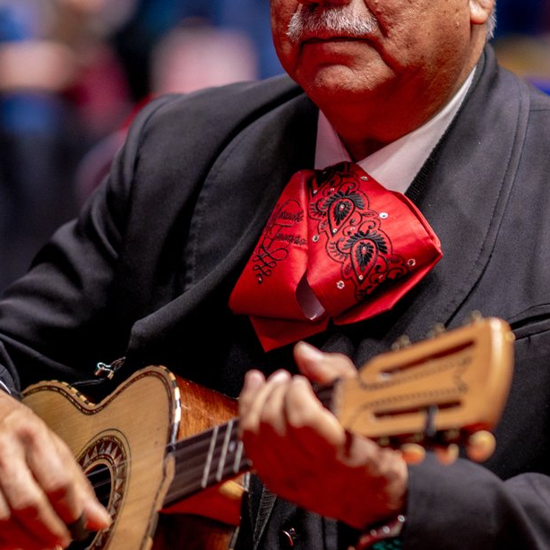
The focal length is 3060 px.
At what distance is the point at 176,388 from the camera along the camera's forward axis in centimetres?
465

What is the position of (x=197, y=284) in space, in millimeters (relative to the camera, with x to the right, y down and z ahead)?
(-128, 16, 5062)

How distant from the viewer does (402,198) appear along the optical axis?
4785 millimetres

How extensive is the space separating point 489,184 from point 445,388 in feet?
3.84

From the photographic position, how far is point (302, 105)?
5409 millimetres

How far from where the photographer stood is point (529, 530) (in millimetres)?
4019

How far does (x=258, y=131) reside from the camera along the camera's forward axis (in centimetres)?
543

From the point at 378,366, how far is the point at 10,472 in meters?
0.83

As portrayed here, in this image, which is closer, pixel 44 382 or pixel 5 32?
pixel 44 382

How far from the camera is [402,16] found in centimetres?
473

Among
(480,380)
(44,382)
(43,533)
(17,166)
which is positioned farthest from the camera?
(17,166)

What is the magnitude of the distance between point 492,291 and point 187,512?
583 millimetres

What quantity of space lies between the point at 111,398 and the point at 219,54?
853cm

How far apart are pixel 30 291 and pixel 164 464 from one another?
104 centimetres

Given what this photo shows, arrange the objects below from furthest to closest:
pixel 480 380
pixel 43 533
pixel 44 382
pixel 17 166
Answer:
pixel 17 166, pixel 44 382, pixel 43 533, pixel 480 380

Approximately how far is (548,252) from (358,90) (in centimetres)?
40

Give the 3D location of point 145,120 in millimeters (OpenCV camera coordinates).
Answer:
(-242, -289, 5714)

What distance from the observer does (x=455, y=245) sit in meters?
4.73

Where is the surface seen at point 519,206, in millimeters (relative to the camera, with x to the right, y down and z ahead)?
(384, -108, 4802)

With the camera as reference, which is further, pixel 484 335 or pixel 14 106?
pixel 14 106

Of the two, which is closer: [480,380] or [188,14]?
[480,380]

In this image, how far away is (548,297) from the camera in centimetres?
454

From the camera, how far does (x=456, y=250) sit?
472 cm
